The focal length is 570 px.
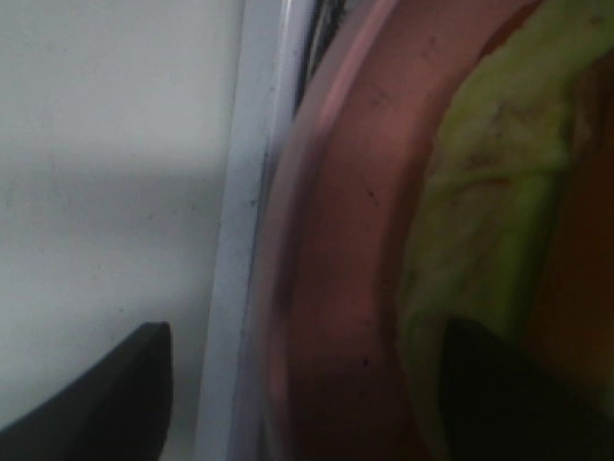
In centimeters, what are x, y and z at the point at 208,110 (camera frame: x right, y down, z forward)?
(-3.1, -3.8, 17.8)

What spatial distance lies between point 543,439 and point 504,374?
0.01 metres

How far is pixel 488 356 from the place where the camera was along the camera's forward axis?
10.0 centimetres

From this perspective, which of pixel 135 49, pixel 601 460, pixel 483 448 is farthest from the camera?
pixel 135 49

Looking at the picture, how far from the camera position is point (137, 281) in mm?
184

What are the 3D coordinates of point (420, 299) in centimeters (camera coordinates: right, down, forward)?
(2.6, 1.6, 13.0)

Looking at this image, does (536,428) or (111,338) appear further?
(111,338)

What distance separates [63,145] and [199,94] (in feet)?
0.14

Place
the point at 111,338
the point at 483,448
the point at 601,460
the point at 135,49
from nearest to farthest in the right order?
the point at 601,460
the point at 483,448
the point at 135,49
the point at 111,338

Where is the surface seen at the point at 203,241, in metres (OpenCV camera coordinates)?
(-0.034, 0.004, 0.190)

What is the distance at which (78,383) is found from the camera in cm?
9.1

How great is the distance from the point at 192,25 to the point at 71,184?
5.9cm

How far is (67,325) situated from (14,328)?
14 millimetres

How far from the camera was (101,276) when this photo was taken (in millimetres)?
179

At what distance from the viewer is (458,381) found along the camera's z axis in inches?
4.38

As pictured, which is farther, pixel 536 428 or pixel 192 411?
pixel 192 411

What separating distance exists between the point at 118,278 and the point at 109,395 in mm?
99

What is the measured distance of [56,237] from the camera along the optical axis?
0.559ft

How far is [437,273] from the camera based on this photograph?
0.13 meters

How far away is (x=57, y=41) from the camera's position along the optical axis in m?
0.16

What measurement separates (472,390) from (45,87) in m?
0.13

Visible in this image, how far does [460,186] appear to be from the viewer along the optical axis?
0.418ft

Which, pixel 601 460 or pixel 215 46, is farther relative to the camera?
pixel 215 46
